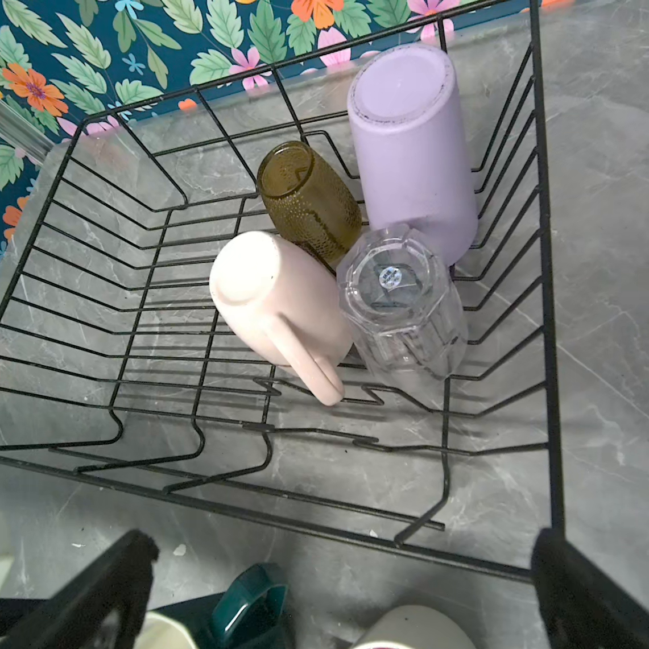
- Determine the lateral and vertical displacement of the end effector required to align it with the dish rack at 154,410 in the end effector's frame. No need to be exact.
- left 18 centimetres / down 16 centimetres
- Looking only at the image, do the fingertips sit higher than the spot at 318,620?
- yes
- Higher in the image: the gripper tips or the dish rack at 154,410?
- the dish rack at 154,410
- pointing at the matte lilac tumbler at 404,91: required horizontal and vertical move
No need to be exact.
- right 4 centimetres / up 10 centimetres
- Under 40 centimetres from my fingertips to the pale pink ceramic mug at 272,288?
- yes
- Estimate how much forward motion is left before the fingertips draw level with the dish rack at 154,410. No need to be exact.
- roughly 26 centimetres
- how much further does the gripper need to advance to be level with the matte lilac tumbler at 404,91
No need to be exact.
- roughly 18 centimetres
